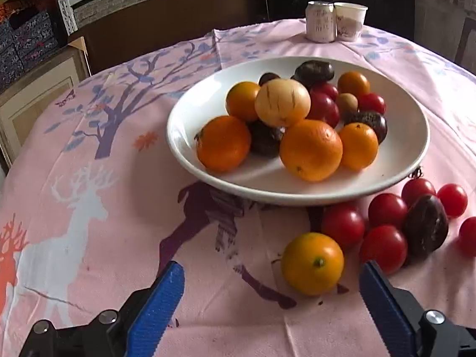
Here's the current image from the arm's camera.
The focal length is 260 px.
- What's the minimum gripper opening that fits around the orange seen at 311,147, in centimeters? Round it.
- 4 centimeters
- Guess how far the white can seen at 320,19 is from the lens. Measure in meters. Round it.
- 0.44 meters
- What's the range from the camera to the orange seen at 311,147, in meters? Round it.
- 0.18 meters
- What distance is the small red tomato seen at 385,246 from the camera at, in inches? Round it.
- 6 inches
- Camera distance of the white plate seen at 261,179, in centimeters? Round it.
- 21 centimeters
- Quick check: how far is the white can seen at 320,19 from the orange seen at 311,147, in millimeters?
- 427 millimeters
